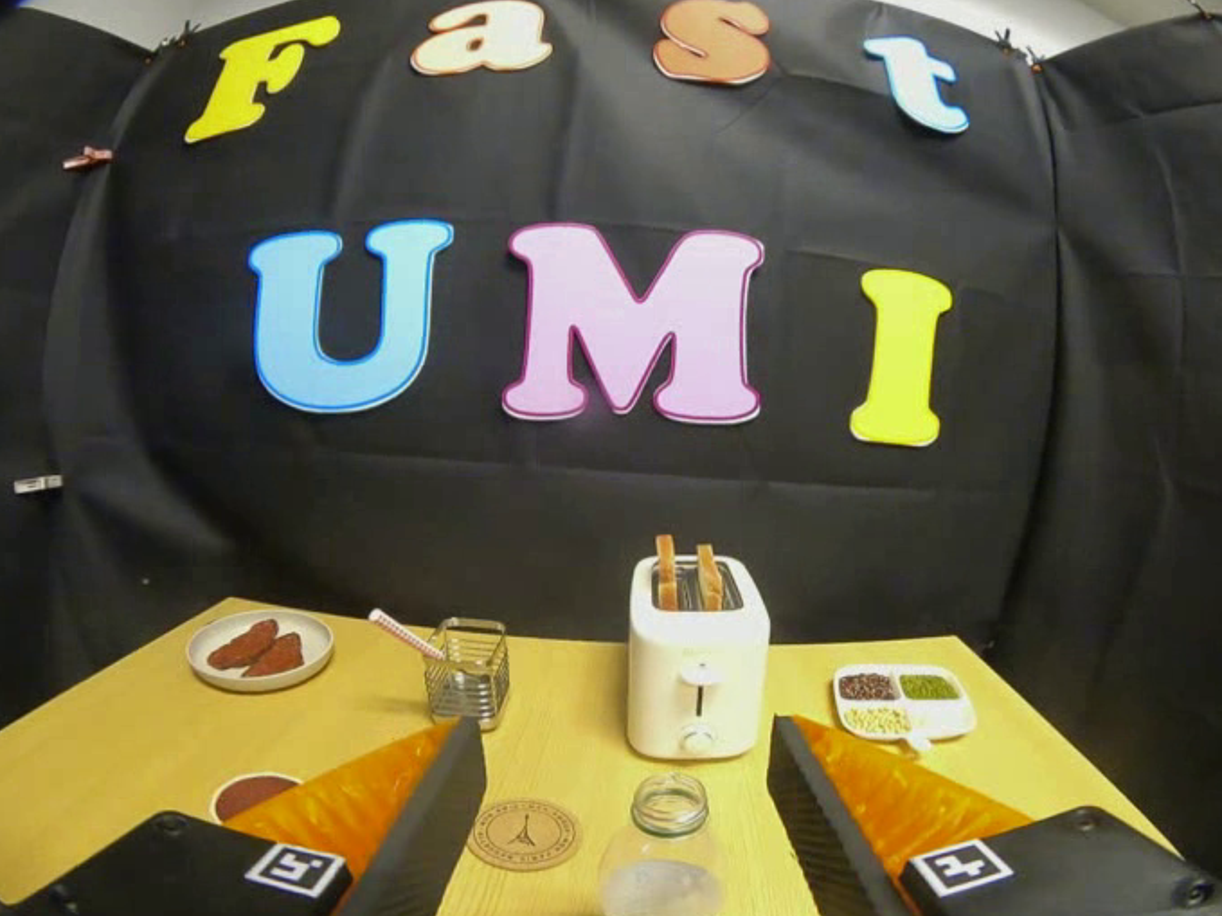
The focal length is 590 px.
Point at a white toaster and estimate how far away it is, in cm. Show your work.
Position in the image: (700, 648)
Opposite edges: (628, 655), (765, 660)
Apparent size = √((765 - 628)² + (660 - 655)²) = 137 px
Physical size ≈ 11.8 cm
Depth = focal length · physical size / apparent size = 590 · 11.8 / 137 = 50.8 cm
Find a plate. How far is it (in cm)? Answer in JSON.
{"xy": [315, 639], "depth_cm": 66.4}
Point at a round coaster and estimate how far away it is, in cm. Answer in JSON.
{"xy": [524, 832], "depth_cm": 38.8}
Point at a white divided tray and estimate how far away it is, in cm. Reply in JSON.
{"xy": [916, 720], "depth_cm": 53.2}
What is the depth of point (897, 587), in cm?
87.3
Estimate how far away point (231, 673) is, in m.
0.54
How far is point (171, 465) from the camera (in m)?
0.79
